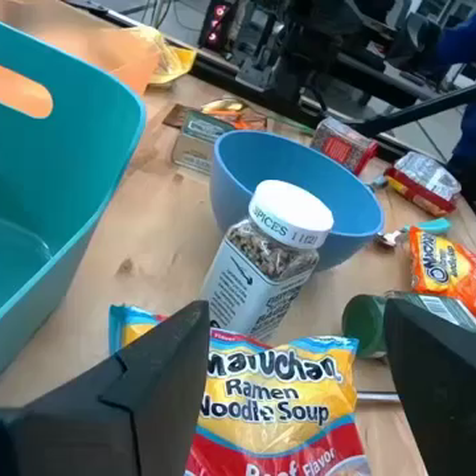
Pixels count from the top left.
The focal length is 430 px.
- Exchanging the spice jar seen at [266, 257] with the packet seen at [451, 273], does the spice jar travel toward the image's left or right side?
= right
- Suppose a light puff of air blows the packet seen at [451, 273] slightly toward the camera's right. Do the packet seen at [451, 273] and the spice jar end up further apart or closer together?
= further apart
- A gripper starting at the camera moves straight at a fixed speed. Which of the spice jar or the packet seen at [451, 273] takes more time to reach?
= the packet
